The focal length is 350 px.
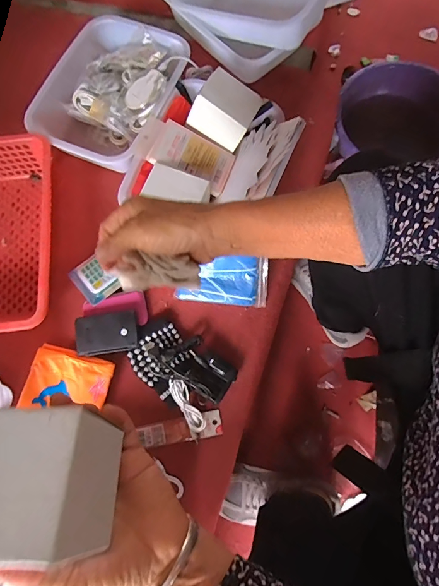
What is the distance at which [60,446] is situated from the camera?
183mm

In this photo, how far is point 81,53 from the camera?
0.660 metres

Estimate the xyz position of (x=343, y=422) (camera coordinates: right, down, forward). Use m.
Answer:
(0.246, 0.257, 0.693)

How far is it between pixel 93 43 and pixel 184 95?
219 mm

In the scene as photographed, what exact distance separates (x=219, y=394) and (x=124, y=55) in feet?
2.060

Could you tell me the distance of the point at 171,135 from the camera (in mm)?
585

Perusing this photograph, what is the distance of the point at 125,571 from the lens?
0.220 meters

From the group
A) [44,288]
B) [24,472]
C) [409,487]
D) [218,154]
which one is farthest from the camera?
[218,154]

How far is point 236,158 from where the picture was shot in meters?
0.609

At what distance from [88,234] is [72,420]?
0.520m

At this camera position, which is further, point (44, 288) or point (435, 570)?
point (44, 288)

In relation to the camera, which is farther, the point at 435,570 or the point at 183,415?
the point at 183,415

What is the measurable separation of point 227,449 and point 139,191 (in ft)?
1.404

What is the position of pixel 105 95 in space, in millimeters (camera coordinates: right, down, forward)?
(-212, -368, 650)

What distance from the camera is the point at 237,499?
62.9 centimetres

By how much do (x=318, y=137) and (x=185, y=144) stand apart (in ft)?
0.965

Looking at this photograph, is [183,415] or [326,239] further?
[183,415]

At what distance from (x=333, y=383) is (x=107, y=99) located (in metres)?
0.706

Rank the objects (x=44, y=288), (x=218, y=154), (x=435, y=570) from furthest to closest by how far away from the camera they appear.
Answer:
1. (x=218, y=154)
2. (x=44, y=288)
3. (x=435, y=570)

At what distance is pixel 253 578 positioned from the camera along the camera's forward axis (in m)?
0.246

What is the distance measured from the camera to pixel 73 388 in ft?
1.786

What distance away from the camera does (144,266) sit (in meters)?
0.318

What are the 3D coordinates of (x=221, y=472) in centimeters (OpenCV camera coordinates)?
(0.3, 26.8, 52.4)
